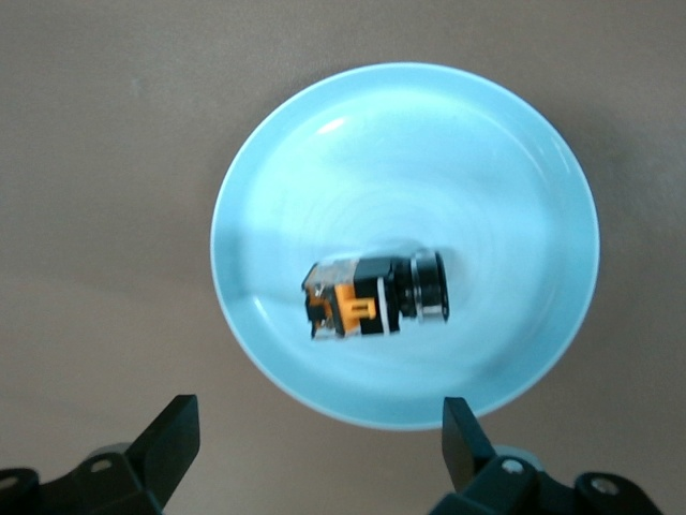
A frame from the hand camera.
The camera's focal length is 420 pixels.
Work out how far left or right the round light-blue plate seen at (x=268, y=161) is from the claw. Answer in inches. left by 1.1
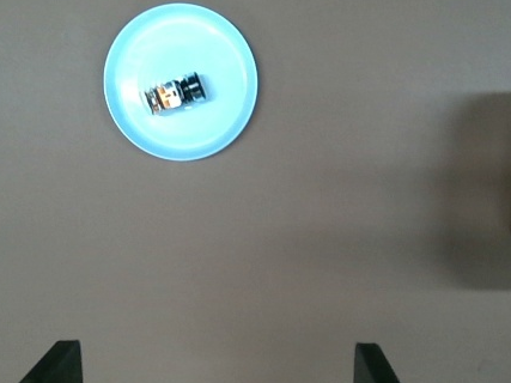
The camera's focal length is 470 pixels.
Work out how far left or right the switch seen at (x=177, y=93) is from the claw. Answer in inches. left by 2.8
